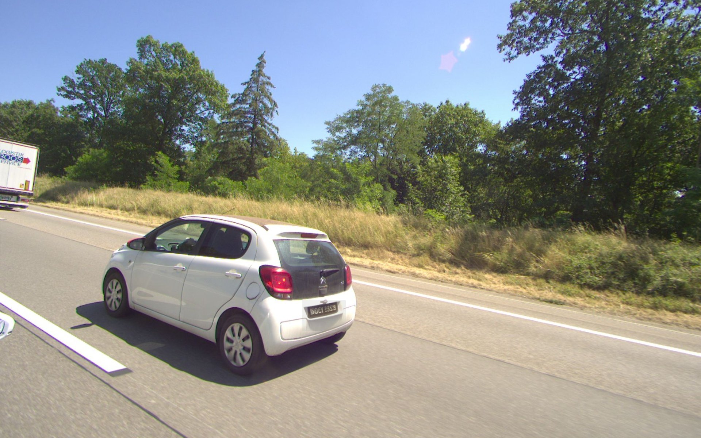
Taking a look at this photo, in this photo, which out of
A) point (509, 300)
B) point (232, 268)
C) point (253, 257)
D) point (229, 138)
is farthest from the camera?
point (229, 138)

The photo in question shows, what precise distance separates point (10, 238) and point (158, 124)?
3156 cm

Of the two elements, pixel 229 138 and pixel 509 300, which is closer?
pixel 509 300

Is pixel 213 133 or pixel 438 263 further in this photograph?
pixel 213 133

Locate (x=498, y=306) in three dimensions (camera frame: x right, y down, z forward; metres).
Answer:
(3.94, 2.01, 9.67)

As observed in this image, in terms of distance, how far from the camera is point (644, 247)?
42.1ft

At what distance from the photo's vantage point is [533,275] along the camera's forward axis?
13.4 m

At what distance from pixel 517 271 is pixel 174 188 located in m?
32.0

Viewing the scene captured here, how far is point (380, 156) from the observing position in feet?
98.7

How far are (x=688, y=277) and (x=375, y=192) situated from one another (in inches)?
623

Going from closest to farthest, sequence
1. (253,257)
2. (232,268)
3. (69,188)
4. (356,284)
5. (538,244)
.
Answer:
(356,284)
(232,268)
(253,257)
(538,244)
(69,188)

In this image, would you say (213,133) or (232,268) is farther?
(213,133)

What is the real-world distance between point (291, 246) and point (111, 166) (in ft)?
140

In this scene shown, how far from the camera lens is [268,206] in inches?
906

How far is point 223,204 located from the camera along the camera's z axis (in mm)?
24916

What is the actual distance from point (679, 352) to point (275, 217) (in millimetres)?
18282

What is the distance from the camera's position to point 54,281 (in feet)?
20.3

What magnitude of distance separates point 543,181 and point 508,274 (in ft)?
44.7

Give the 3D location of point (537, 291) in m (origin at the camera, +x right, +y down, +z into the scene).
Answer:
(6.38, 2.06, 12.36)

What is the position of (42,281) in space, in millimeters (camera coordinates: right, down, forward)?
(-5254, 855, 6107)

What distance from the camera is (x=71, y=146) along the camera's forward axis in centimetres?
5317

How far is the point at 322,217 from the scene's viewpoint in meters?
20.0

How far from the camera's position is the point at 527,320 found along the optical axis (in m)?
8.16
